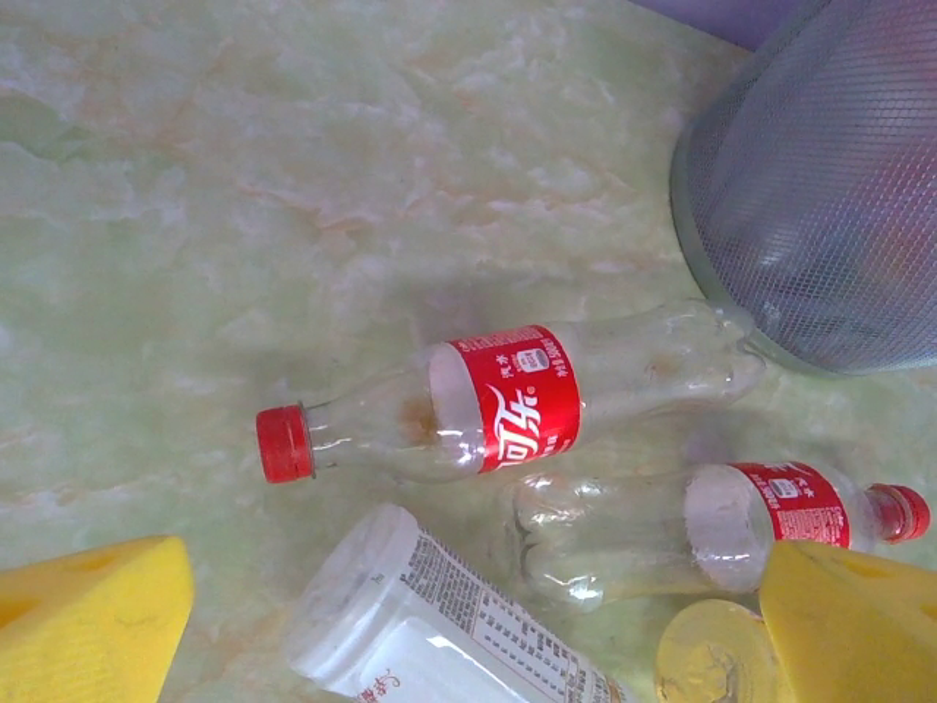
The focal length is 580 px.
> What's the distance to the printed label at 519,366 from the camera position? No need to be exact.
239 mm.
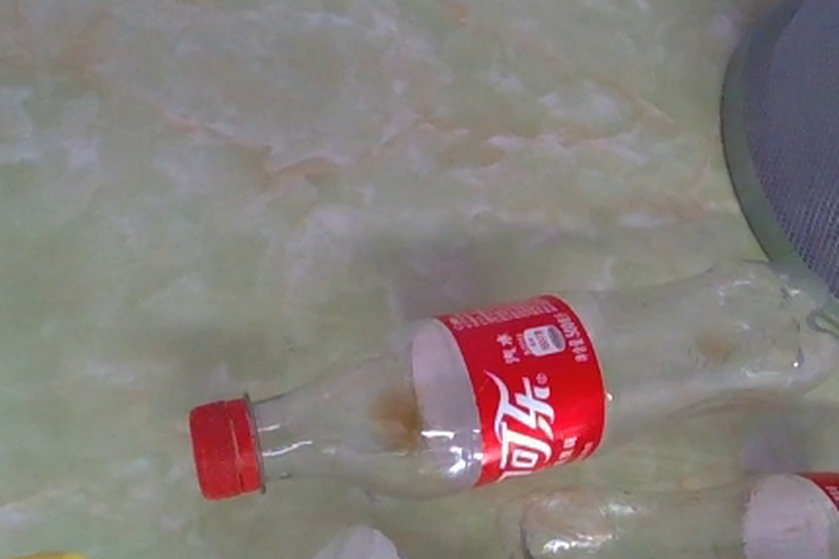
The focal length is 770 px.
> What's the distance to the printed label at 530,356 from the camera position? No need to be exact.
248 mm.
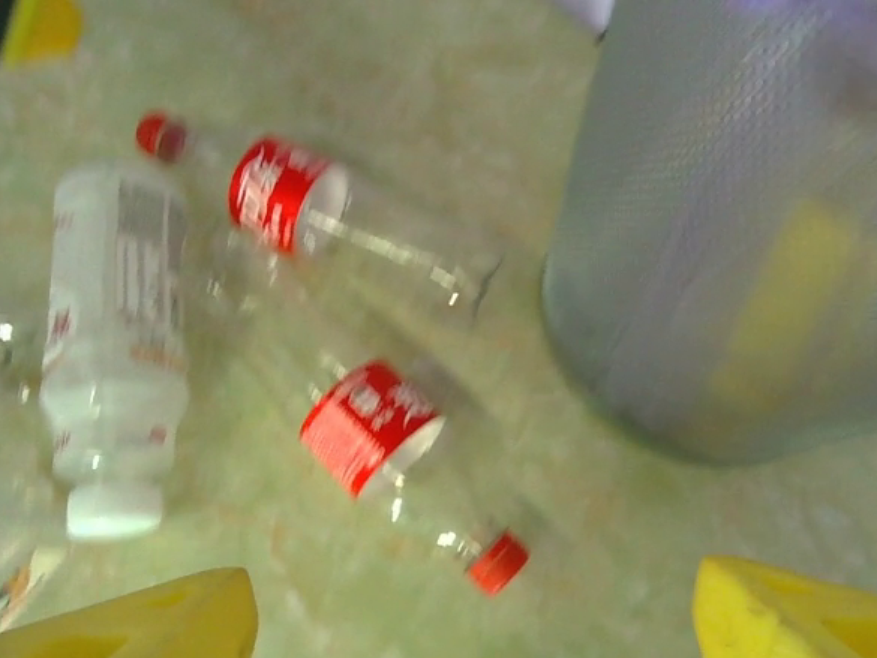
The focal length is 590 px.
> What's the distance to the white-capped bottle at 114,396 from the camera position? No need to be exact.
278 mm.
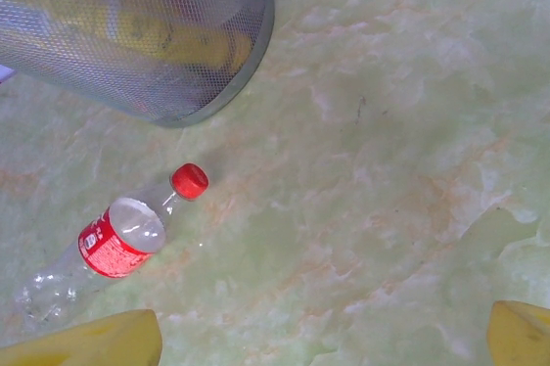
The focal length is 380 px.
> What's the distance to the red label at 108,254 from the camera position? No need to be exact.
341 mm.
